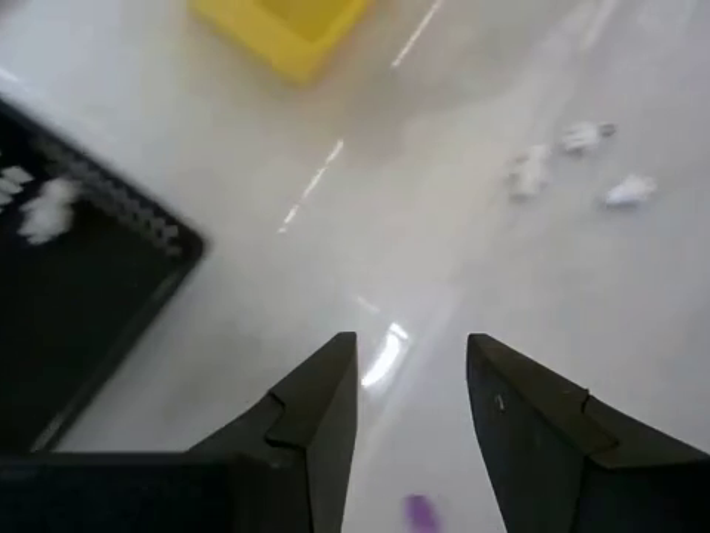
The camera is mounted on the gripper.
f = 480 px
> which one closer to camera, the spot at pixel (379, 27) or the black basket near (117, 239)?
The black basket near (117, 239).
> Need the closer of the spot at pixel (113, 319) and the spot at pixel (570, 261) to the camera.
The spot at pixel (113, 319).
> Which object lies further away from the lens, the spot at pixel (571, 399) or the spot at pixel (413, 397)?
The spot at pixel (413, 397).
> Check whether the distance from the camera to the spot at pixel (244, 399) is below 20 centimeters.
Nope.
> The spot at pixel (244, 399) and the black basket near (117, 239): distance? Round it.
About 10 centimeters.
